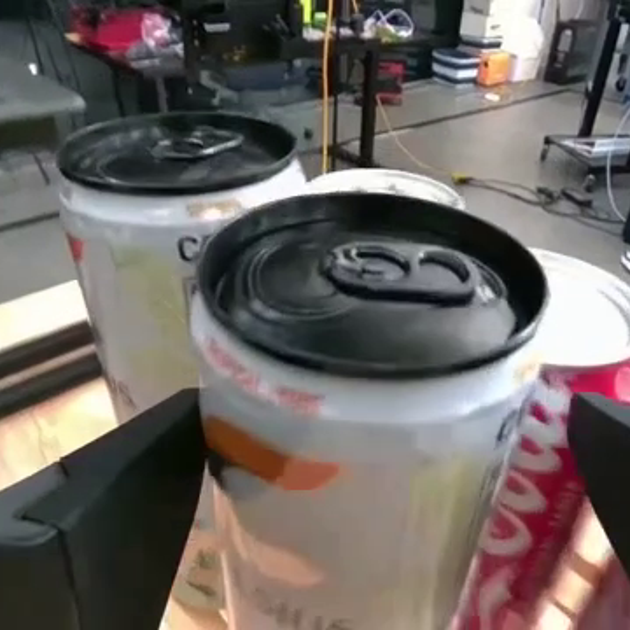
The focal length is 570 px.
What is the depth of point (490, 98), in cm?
448.0
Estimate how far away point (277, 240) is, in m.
0.094
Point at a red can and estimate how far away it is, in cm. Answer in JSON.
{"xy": [531, 489], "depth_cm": 13.6}
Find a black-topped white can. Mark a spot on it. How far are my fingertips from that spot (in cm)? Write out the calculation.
Where the fingertips would meet: pixel (405, 411), depth ~ 10.9 cm
Black-topped white can: pixel (357, 420), depth ~ 7.2 cm
Ahead = object depth - fingertip depth = 7.2 - 10.9 = -3.7 cm
Right of the fingertips ~ -1.0 cm
Down from the fingertips ~ -0.5 cm
Total distance = sqrt(ahead**2 + right**2 + down**2) = sqrt((-3.7)**2 + (-1.0)**2 + (-0.5)**2) = 3.9 cm
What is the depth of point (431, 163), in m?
3.275
